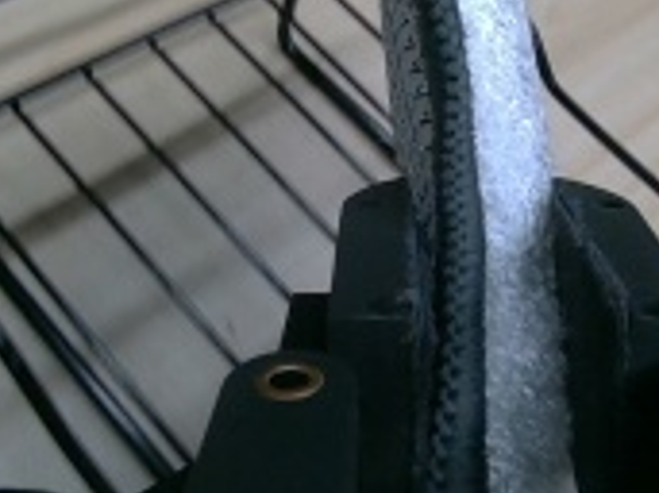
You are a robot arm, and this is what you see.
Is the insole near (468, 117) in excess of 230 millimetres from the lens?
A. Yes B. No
B

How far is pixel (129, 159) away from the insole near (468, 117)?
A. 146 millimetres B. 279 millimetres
A

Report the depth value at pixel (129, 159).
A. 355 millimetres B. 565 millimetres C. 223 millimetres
C

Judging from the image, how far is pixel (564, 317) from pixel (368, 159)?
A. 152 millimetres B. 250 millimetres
A

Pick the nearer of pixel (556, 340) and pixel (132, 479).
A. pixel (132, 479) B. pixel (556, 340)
B

